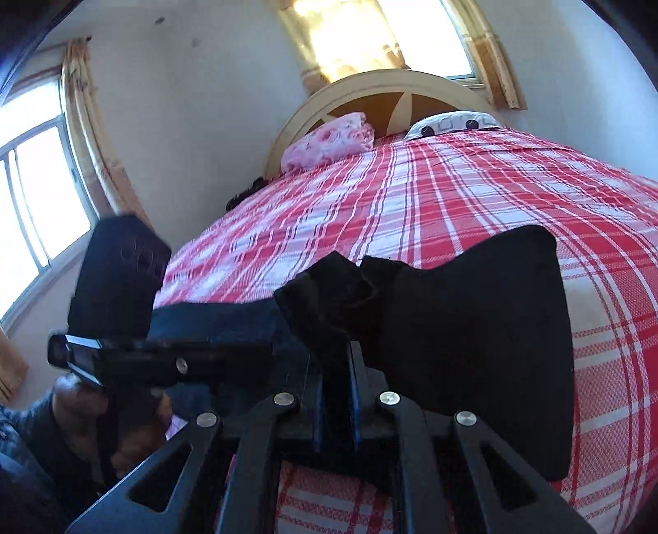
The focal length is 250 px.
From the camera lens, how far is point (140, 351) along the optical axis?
3.18 inches

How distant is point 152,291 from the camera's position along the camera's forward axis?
16.4 cm

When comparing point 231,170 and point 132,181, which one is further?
point 231,170

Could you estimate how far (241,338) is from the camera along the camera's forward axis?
0.238 meters

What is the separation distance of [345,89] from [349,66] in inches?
8.12

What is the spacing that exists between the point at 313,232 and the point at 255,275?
13.2cm

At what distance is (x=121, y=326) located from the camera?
0.121 m

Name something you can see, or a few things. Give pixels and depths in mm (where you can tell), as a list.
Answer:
- pink pillow (329, 139): 1224 mm
- pants (472, 329): 142 mm
- white pillow (452, 123): 1083 mm
- window (32, 185)
- curved headboard (369, 89): 1353 mm

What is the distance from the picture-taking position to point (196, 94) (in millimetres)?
1567

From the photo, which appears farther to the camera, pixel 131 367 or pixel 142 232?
pixel 142 232

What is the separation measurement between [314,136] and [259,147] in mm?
805

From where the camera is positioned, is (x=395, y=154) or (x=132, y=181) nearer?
(x=395, y=154)

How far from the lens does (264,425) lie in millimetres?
64

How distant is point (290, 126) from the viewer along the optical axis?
1.648 m

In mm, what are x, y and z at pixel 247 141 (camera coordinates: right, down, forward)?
(-720, -1200, 1817)

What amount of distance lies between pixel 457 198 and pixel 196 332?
433 mm

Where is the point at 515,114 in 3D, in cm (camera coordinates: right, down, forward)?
(128.4, -117.7, 111.0)

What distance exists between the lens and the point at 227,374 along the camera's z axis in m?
0.097
